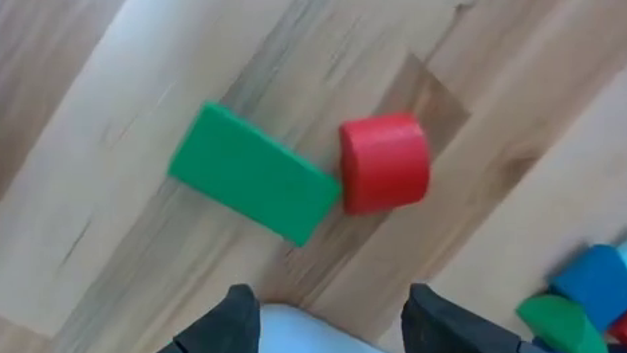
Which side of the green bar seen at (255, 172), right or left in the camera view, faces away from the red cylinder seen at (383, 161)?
left
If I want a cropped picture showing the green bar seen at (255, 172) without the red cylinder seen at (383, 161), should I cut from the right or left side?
right
